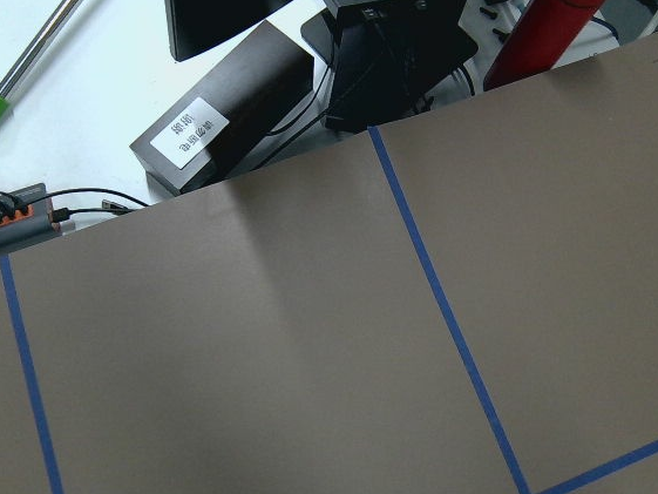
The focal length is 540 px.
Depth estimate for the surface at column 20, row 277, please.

Its depth is about 52.6 centimetres.

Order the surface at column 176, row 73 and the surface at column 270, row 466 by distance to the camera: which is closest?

Looks like the surface at column 270, row 466.

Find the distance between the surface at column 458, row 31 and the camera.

Somewhere near 66.7 centimetres.

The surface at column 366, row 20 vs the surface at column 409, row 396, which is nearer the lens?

Looks like the surface at column 409, row 396.

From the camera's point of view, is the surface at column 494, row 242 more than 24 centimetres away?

Yes

